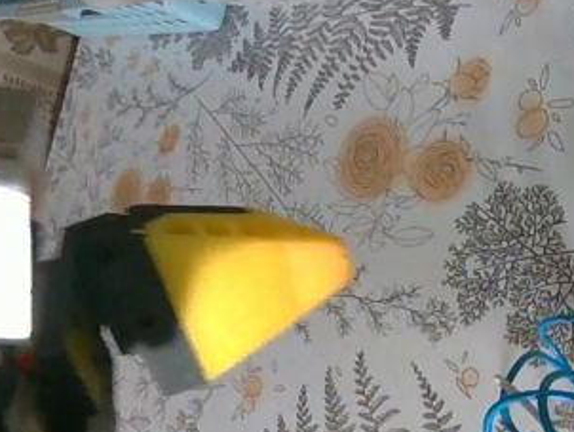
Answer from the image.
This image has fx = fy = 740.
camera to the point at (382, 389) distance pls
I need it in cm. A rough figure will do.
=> 33
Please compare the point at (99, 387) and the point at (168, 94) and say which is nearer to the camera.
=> point at (99, 387)
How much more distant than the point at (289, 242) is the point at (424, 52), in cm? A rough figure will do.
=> 13
